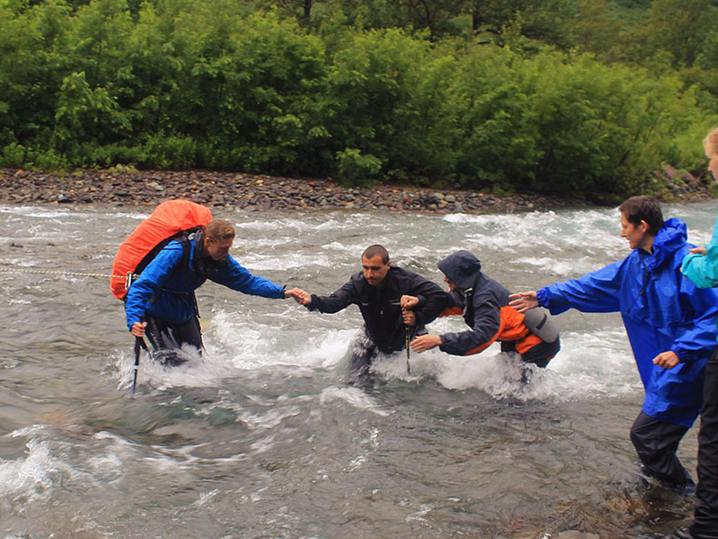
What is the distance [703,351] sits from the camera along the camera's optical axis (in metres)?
4.60

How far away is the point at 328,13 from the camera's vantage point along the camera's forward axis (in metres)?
36.8

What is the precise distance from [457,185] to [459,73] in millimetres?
4174

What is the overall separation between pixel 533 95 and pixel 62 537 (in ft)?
80.2

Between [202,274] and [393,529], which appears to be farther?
[202,274]

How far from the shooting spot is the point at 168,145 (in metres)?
24.2

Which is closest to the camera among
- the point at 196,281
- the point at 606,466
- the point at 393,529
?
the point at 393,529

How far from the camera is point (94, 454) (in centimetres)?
603

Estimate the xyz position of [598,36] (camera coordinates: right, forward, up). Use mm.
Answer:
(20910, 69865, 20333)

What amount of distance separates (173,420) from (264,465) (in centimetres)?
118

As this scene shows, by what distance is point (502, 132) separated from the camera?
2630cm

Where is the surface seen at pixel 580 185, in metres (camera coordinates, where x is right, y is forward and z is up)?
(7.57, 27.28, 2.86)

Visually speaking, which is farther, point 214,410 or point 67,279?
point 67,279

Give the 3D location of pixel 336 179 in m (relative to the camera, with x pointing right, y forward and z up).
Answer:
(-0.72, 25.08, 2.84)

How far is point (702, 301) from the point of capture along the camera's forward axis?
474cm

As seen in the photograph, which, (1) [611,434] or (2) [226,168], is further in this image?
(2) [226,168]

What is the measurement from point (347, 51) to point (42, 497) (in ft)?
72.2

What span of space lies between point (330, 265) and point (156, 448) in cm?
780

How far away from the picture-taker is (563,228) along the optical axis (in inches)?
778

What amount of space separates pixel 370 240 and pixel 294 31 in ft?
43.9

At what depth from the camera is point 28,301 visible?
10.5m

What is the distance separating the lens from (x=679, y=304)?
15.8 feet

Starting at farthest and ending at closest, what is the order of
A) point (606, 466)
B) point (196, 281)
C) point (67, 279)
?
point (67, 279), point (196, 281), point (606, 466)
